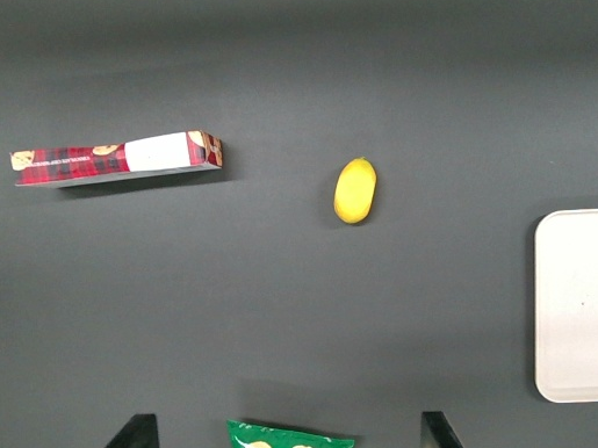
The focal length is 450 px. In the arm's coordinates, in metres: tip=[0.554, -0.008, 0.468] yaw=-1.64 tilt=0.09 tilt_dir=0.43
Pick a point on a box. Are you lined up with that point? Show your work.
Box: at (182, 152)
Where the gripper would land: (323, 279)
Error right in the picture ≈ -0.163 m
Error up in the picture ≈ 0.161 m
Picture right, in the arm's axes = (cos(yaw), sin(yaw)) = (cos(-1.64), sin(-1.64)) = (-0.069, -0.998)
Picture up, in the arm's axes = (-sin(yaw), cos(yaw)) = (0.998, -0.069)
Move = error right × picture right + error up × picture up = -0.163 × (-0.069, -0.998) + 0.161 × (0.998, -0.069) = (0.172, 0.152) m
Target = tip + move = (0.554, -0.008) + (0.172, 0.152) = (0.726, 0.144) m
Length of the move = √(0.172² + 0.152²) = 0.230 m
Lined up (within 0.02 m)? 0.230 ≥ 0.02, so no
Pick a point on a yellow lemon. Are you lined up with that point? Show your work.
Yellow lemon: at (355, 185)
Where the gripper would land: (323, 279)
Error right in the picture ≈ 0.044 m
Error up in the picture ≈ 0.124 m
Picture right, in the arm's axes = (cos(yaw), sin(yaw)) = (cos(-1.64), sin(-1.64)) = (-0.069, -0.998)
Picture up, in the arm's axes = (-sin(yaw), cos(yaw)) = (0.998, -0.069)
Move = error right × picture right + error up × picture up = 0.044 × (-0.069, -0.998) + 0.124 × (0.998, -0.069) = (0.121, -0.052) m
Target = tip + move = (0.554, -0.008) + (0.121, -0.052) = (0.675, -0.060) m
Length of the move = √(0.121² + (-0.052)²) = 0.132 m
Lined up (within 0.02 m)? 0.132 ≥ 0.02, so no
